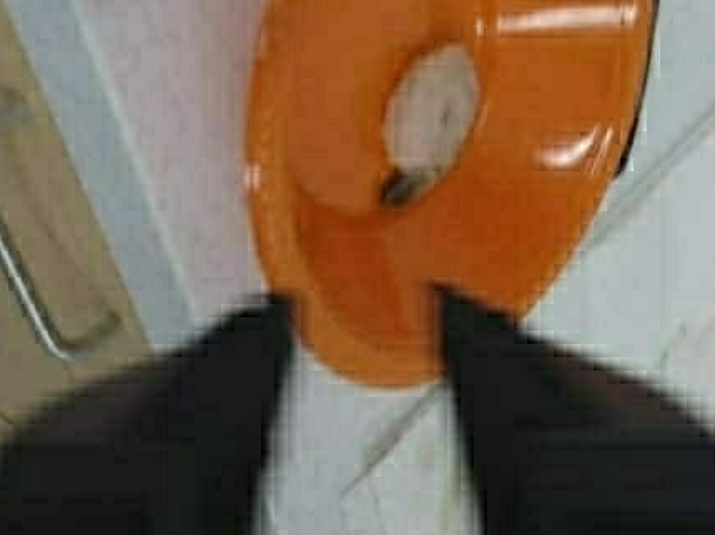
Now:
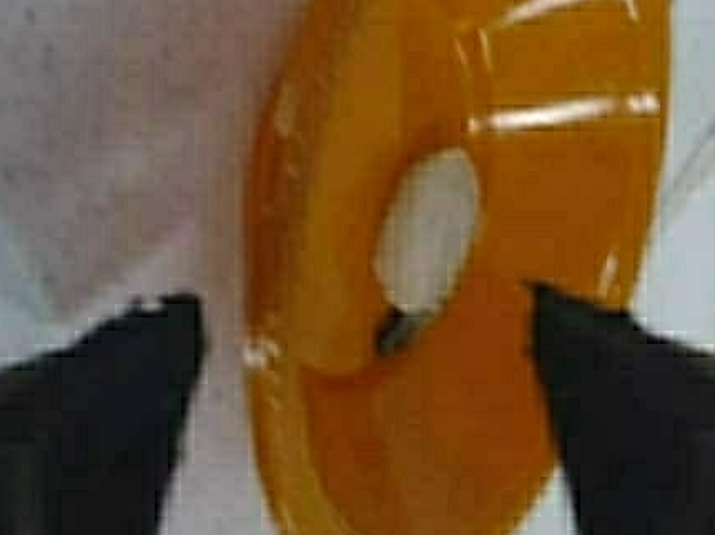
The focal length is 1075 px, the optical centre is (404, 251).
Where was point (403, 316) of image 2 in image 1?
[404, 177]
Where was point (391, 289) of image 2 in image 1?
[393, 157]
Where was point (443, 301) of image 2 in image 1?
[442, 170]
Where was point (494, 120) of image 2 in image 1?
[499, 26]
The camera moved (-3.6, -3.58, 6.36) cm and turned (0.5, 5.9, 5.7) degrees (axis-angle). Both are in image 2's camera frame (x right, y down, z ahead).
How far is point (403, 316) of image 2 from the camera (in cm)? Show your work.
Match in image 1: (404, 177)
Lens distortion: small
Corrected for the turn = (404, 177) rotated by (-0.5, -5.9, -5.7) degrees = (286, 192)
Shift in y = 192 - 316 = -124 px
Pixels from centre = 192 - 251 = -59 px
Depth = (focal length * move down - pixels from centre * move ahead) / shift = (1075 * (-3.58) - (-59) * 6.36) / (-124) = (-3848.5 - (-375.24)) / (-124) = -3473.26 / (-124) = 28.0 cm
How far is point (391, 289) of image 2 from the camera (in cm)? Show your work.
Match in image 1: (393, 157)
Lens distortion: small
Corrected for the turn = (393, 157) rotated by (-0.5, -5.9, -5.7) degrees = (273, 173)
Shift in x = 273 - 391 = -118 px
Pixels from centre = 273 - 404 = -131 px
Depth = (focal length * move right - pixels from centre * move ahead) / shift = (1075 * (-3.6) - (-131) * 6.36) / (-118) = (-3870 - (-833.16)) / (-118) = -3036.84 / (-118) = 25.7 cm
